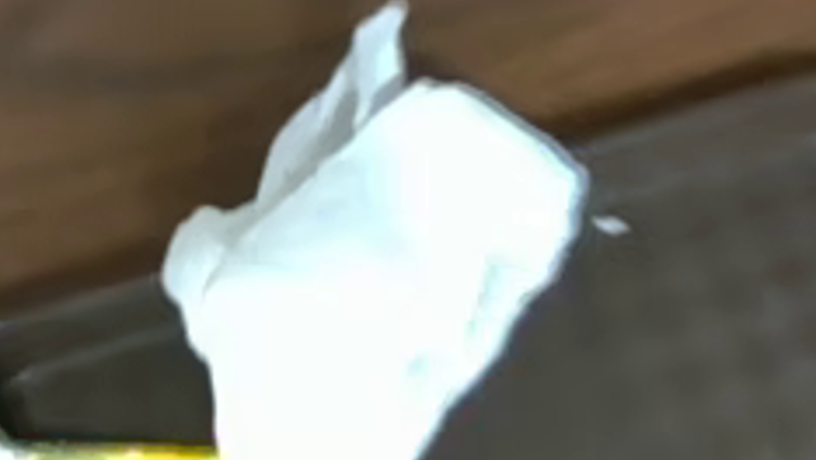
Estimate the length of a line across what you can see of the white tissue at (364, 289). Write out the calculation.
True span ≈ 8.2 cm
Edges: (190, 217), (499, 346)
Apparent span = sqrt((499 - 190)^2 + (346 - 217)^2) = 335 px
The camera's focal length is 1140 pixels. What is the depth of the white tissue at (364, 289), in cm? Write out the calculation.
Distance = focal length * true span / apparent span = 1140 * 8.2 / 335 = 27.9 cm
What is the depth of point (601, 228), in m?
0.291
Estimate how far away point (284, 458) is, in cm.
26.8
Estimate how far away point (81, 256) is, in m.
0.301
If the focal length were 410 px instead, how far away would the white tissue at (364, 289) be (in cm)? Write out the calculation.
Distance = focal length * true span / apparent span = 410 * 8.2 / 335 = 10.0 cm
